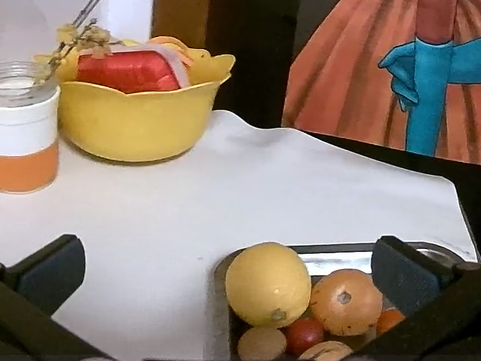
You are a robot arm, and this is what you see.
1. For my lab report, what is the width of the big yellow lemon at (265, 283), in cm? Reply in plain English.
Edge to edge, the big yellow lemon at (265, 283) spans 5.5 cm.
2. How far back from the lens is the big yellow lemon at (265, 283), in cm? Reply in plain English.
Looking through the camera, the big yellow lemon at (265, 283) is about 26.7 cm away.
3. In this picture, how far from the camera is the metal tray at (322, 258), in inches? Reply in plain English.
The camera is separated from the metal tray at (322, 258) by 13.4 in.
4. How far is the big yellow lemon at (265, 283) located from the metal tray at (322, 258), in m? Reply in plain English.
The vector from the big yellow lemon at (265, 283) to the metal tray at (322, 258) has a length of 0.089 m.
